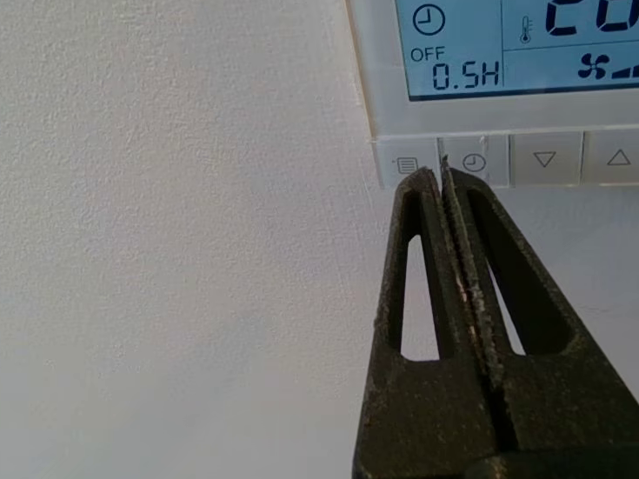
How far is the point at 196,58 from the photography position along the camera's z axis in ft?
0.490

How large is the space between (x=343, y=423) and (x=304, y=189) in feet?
0.353

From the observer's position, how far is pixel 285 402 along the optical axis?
0.743 feet

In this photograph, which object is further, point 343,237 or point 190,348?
point 190,348

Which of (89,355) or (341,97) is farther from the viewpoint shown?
(89,355)

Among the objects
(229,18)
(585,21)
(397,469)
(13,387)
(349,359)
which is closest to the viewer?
(397,469)

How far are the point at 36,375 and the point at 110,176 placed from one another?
0.386 feet

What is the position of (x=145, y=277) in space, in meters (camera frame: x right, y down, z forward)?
(-0.060, 0.013, 0.203)

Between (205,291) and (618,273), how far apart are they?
134 millimetres

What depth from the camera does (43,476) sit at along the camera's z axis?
0.303 meters

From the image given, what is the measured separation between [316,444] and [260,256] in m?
0.096

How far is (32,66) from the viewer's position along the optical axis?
0.523 feet

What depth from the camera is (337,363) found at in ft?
0.686

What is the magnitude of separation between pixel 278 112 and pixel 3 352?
0.170 metres

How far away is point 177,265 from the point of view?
197 mm

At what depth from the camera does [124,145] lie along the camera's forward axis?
0.172 metres

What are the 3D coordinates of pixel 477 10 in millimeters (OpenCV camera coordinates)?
(32, -46, 109)

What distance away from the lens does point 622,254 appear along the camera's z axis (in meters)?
0.150

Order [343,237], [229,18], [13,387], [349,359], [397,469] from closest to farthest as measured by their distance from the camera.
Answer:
[397,469] → [229,18] → [343,237] → [349,359] → [13,387]

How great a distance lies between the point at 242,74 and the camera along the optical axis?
0.149 m

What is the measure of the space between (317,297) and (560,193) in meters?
0.086

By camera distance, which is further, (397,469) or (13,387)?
(13,387)

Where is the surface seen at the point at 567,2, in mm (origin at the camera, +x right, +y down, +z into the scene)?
(49, -46, 104)
